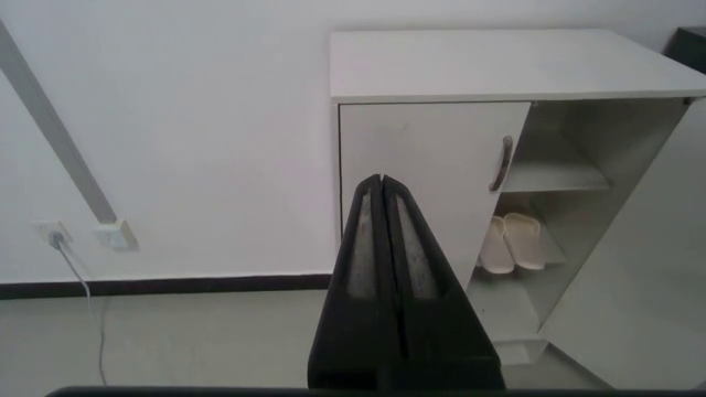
**If you measured from the camera, would the white slippers at (x=516, y=243) or pixel (x=578, y=170) be closer?**
pixel (x=578, y=170)

**If you measured from the camera, would pixel (x=223, y=30) or the handle at (x=501, y=163) be closer?**
handle at (x=501, y=163)

**If you measured from the camera, would pixel (x=302, y=19) or pixel (x=383, y=131) be closer?**
pixel (x=383, y=131)

**If you measured from the camera, would pixel (x=460, y=121) or pixel (x=182, y=220) be closer?**
pixel (x=460, y=121)

**How far is the white slippers at (x=516, y=243) away from the handle at (x=501, y=163), in metres? Round it. Just the number.**
0.34

**Tell me if pixel (x=146, y=216) is nearer to the camera than 0.5 m.**
no

